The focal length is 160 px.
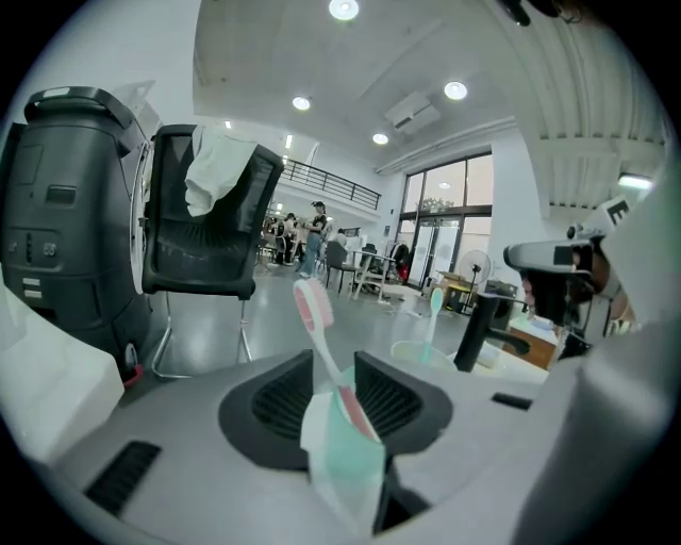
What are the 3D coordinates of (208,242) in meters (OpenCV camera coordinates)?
(-0.516, -0.117, 0.526)

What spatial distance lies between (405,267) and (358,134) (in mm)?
4832

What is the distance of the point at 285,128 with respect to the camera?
13.627 feet

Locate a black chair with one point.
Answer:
(202, 230)

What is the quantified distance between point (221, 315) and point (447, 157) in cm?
609.0

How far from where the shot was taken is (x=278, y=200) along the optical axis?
16.064 feet

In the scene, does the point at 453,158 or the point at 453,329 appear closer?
the point at 453,329

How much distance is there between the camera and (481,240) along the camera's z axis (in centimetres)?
310.9

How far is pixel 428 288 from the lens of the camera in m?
3.689

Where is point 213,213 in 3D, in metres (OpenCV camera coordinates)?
(-0.463, -0.216, 0.486)

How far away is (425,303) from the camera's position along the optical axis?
10.023ft

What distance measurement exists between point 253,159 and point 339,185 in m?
5.664

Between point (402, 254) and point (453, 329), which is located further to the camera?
point (402, 254)

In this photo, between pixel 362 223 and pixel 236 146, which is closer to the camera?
pixel 236 146

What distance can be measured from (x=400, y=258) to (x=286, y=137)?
563.4 centimetres

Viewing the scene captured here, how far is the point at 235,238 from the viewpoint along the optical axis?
1.931 ft

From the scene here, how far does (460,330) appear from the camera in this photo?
1886 millimetres

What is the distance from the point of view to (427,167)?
443.8 cm

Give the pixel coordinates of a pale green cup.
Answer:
(352, 468)
